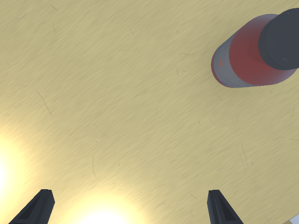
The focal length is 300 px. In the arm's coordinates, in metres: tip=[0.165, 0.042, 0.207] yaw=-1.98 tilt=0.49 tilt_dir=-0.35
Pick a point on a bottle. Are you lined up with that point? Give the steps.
Bottle: pixel (269, 49)
Spot straight below the gripper: (149, 135)
Gap right in the picture ≈ 0.067 m
Gap up in the picture ≈ 0.063 m
Picture right, in the arm's axes = (cos(yaw), sin(yaw)) = (cos(-1.98), sin(-1.98)) = (-0.398, -0.917)
Picture up, in the arm's axes = (-sin(yaw), cos(yaw)) = (0.917, -0.398)
Move = gap right * picture right + gap up * picture up = 0.067 * (-0.398, -0.917) + 0.063 * (0.917, -0.398) = (0.031, -0.087) m
New position = tip + move = (0.165, 0.042) + (0.031, -0.087) = (0.196, -0.045) m
Length of the move = sqrt(0.031^2 + (-0.087)^2) = 0.092 m
Lined up (within 0.02 m)? 0.092 >= 0.02, so no
